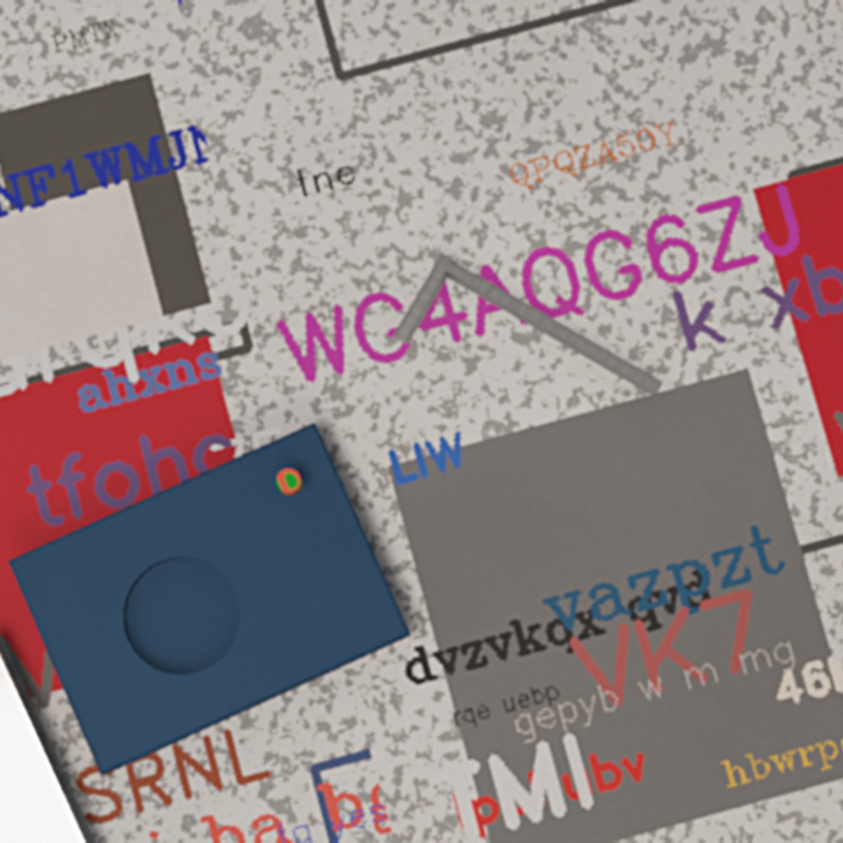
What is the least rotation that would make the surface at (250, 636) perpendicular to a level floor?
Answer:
about 90 deg
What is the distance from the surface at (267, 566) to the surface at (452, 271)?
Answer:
about 6 cm
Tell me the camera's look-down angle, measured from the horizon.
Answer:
about 83 deg
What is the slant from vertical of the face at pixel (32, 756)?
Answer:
about 89 deg
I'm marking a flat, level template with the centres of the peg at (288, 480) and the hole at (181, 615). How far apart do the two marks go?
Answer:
about 3 cm
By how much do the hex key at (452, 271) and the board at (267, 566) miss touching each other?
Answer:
about 2 cm
